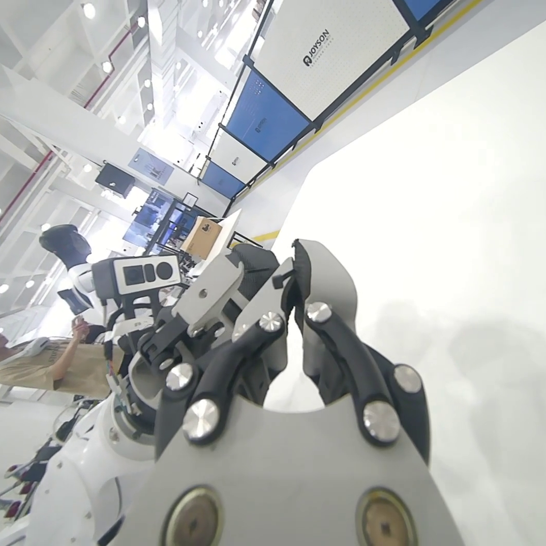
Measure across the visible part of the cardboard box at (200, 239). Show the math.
Real size ≈ 29.6 cm
Endpoints: (192, 256), (211, 220)
Apparent size = √((211 - 192)² + (256 - 220)²) = 41 px
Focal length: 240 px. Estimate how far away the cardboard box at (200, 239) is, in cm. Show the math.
Distance from the camera = focal length · real size / apparent size = 240 · 29.6 / 41 = 173.3 cm
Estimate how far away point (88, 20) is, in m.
3.850
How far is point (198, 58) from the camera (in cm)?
453.0
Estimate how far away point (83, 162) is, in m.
4.735
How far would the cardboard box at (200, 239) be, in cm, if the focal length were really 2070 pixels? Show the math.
Distance from the camera = focal length · real size / apparent size = 2070 · 29.6 / 41 = 1494.4 cm
